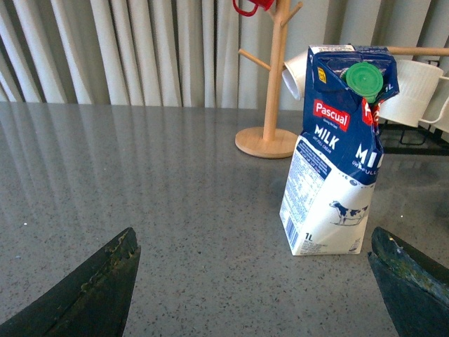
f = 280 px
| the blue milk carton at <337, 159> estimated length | 20.0 centimeters. |
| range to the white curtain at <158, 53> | 67.4 centimeters. |
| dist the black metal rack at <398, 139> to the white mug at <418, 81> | 15.2 centimeters. |
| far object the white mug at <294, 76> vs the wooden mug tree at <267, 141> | The wooden mug tree. |
